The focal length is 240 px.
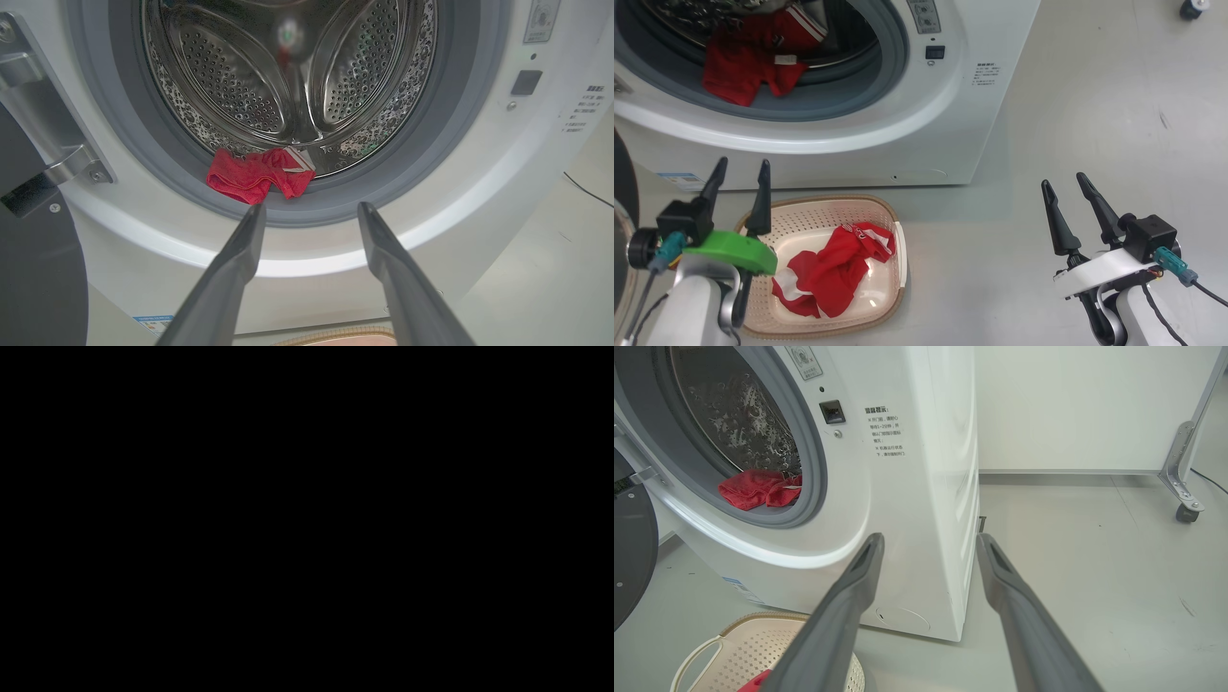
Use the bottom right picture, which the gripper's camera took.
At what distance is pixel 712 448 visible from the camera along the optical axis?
1.463 feet

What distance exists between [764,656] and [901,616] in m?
0.338

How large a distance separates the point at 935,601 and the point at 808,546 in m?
0.245

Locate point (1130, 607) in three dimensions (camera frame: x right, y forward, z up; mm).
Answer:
(484, 502, -168)

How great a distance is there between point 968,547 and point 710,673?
23.02 inches

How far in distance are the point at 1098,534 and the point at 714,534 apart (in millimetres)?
970

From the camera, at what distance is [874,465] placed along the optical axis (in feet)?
0.821

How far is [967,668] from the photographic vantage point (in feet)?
1.558

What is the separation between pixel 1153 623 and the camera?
466 millimetres

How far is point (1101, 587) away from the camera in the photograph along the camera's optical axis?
0.552 meters

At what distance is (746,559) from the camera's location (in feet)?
1.567

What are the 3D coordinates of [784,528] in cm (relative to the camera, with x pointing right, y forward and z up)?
(-23.0, 40.7, 0.8)

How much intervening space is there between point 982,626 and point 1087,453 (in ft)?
2.242

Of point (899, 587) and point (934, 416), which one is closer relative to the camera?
point (934, 416)

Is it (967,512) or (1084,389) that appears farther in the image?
(1084,389)

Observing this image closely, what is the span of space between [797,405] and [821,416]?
2.8cm

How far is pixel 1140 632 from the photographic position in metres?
0.459

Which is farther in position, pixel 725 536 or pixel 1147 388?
pixel 1147 388

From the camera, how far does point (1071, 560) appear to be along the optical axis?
62.9 centimetres

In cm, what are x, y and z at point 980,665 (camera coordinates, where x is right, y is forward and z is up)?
(13.1, 47.5, -27.1)

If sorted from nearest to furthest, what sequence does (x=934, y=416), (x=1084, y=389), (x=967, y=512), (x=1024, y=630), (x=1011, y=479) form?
(x=1024, y=630), (x=934, y=416), (x=967, y=512), (x=1084, y=389), (x=1011, y=479)

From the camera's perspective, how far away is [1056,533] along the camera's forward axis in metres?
0.711

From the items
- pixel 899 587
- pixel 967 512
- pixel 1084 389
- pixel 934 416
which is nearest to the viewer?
pixel 934 416
